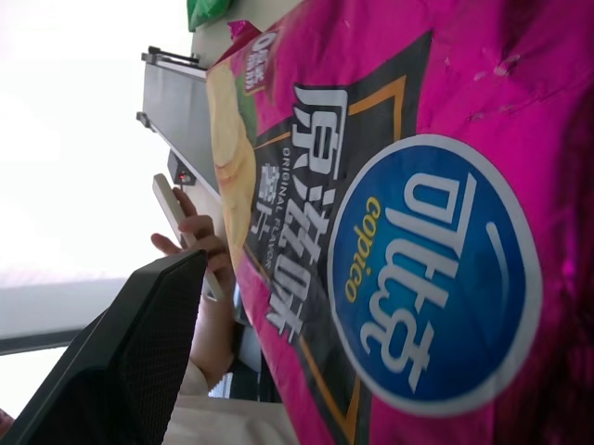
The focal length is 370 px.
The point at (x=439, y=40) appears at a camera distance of 72 mm.
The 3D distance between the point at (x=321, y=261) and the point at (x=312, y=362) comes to 31 mm.
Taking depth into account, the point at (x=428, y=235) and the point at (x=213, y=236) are 403 mm apart.
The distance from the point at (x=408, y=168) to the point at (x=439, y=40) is 26 mm.
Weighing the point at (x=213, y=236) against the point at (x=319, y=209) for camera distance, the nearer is the point at (x=319, y=209).
